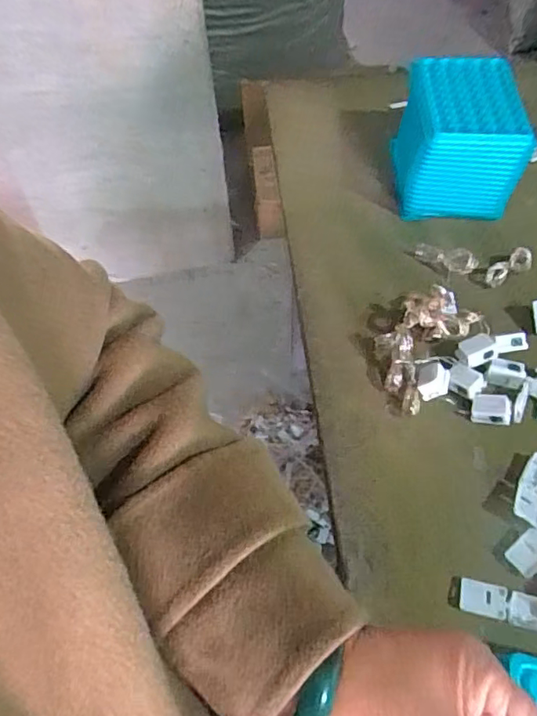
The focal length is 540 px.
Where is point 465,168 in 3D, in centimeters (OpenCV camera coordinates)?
(16.8, -16.1, 46.2)

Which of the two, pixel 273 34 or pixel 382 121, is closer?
pixel 382 121

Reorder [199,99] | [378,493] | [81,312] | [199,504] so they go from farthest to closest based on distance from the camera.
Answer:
[199,99] > [378,493] > [81,312] > [199,504]

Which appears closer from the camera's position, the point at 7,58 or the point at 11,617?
the point at 11,617

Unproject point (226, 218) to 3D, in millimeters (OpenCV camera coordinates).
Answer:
(-95, -321, 1249)

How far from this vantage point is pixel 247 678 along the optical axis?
20.2cm

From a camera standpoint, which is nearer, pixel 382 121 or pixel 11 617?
pixel 11 617

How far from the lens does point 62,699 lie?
0.528 feet

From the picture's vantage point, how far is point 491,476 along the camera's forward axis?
0.371 meters

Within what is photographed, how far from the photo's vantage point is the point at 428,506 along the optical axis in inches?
14.31

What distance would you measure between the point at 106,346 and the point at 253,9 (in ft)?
4.171

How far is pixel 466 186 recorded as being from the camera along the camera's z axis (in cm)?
47.6

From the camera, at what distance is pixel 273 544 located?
0.224m

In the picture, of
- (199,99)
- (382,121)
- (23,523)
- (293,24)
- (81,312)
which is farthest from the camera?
(293,24)

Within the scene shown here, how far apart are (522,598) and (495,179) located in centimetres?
33.7

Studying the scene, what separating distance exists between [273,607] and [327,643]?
2.4 centimetres

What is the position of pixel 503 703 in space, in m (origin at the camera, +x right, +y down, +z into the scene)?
(0.091, 0.133, 0.202)

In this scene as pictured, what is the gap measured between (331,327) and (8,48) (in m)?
0.794

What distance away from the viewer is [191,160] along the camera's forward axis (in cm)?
110.8

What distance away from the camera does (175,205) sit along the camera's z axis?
1.208m

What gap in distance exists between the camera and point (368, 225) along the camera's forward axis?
1.630ft

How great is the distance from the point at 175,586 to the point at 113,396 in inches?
3.73

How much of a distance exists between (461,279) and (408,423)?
15.0 cm
